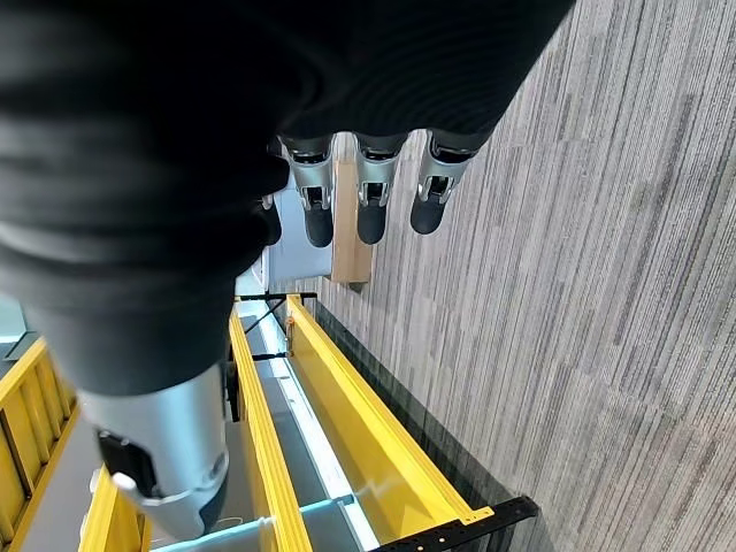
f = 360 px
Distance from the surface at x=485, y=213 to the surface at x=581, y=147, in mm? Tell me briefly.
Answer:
The straight-line distance between the surface at x=581, y=147 and the surface at x=485, y=213 is 215 mm.
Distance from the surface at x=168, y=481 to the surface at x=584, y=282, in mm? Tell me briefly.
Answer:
The straight-line distance between the surface at x=584, y=282 and the surface at x=168, y=481 is 680 mm.
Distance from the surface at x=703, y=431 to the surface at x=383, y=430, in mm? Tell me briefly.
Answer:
The straight-line distance between the surface at x=383, y=430 and the surface at x=703, y=431 is 583 mm.
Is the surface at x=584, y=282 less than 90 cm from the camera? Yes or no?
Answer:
Yes.
